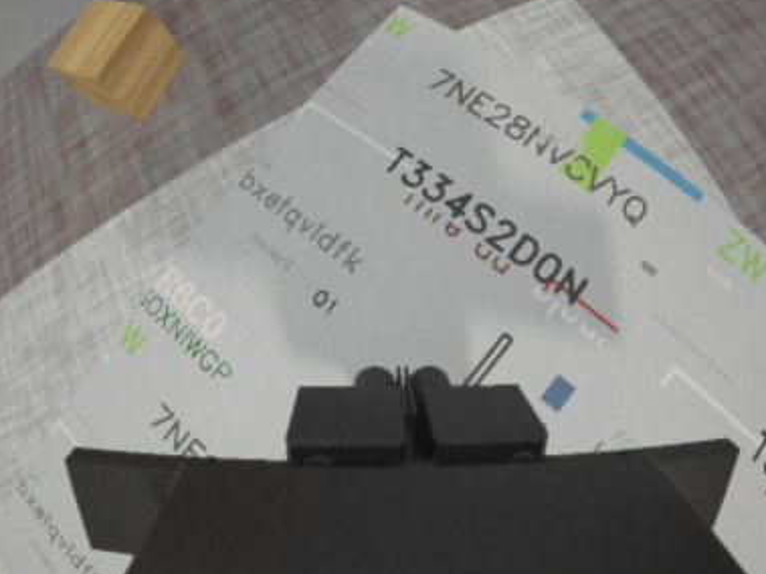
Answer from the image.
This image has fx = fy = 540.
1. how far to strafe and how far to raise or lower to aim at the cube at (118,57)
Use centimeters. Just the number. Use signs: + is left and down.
9, -10
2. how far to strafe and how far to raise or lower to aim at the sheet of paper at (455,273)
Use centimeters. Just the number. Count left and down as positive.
-2, -3
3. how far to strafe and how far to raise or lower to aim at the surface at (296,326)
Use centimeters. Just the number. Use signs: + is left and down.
3, -1
